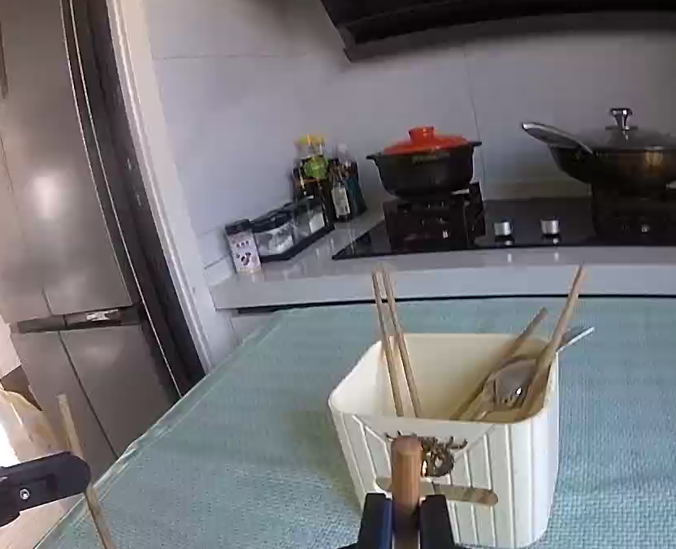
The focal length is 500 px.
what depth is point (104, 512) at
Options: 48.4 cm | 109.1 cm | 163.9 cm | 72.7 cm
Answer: 48.4 cm
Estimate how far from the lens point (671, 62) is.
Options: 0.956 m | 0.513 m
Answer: 0.956 m
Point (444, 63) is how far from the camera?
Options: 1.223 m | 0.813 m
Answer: 1.223 m
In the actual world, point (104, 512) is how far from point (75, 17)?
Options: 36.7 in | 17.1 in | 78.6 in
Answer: 36.7 in
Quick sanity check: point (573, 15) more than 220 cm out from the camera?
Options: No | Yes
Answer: No
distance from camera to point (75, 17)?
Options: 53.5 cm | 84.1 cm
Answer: 84.1 cm
